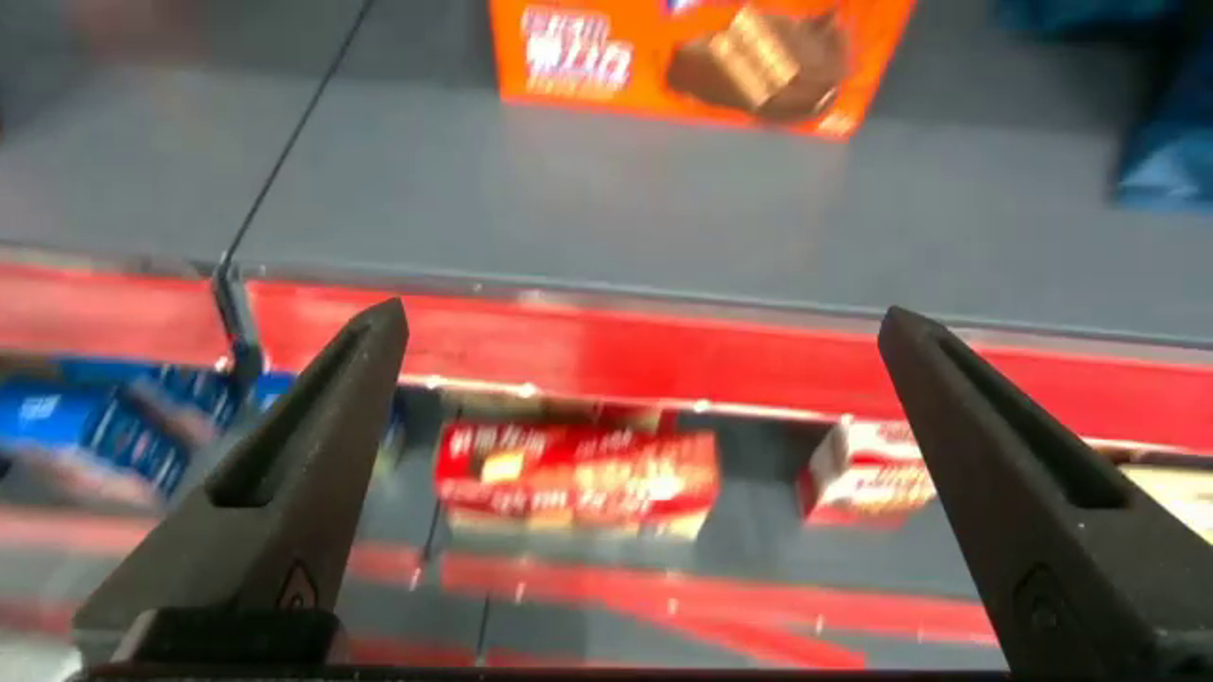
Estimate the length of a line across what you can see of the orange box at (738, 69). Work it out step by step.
Actual size ≈ 17.2 cm
Edge pixels: (499, 69), (884, 69)
Size in pixels = 884 - 499 = 385 px
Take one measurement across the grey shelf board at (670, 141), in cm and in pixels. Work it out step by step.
Actual size ≈ 37.8 cm
Edge pixels: (312, 116), (1112, 174)
Size in pixels = √((1112 - 312)² + (174 - 116)²) = 802 px
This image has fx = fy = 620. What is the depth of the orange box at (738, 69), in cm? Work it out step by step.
Distance from the camera = focal length · actual size / size in pixels = 620 · 17.2 / 385 = 27.7 cm
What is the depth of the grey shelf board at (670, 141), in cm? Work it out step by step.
Distance from the camera = focal length · actual size / size in pixels = 620 · 37.8 / 802 = 29.2 cm
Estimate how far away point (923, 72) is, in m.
0.33
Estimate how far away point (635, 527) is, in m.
0.57
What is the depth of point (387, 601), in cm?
60.9
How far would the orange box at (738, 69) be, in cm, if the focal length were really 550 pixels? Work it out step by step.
Distance from the camera = focal length · actual size / size in pixels = 550 · 17.2 / 385 = 24.6 cm
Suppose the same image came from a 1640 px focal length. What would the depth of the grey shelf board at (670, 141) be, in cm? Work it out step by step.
Distance from the camera = focal length · actual size / size in pixels = 1640 · 37.8 / 802 = 77.3 cm
